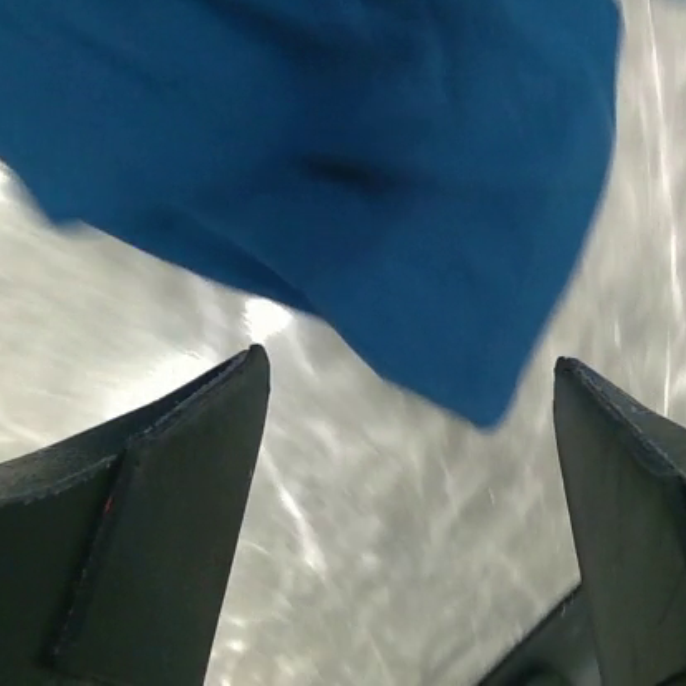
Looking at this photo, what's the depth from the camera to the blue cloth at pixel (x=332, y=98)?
From the lens, the blue cloth is about 21.6 cm away.
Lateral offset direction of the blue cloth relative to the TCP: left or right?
For alignment with the blue cloth, the direction of travel is left.
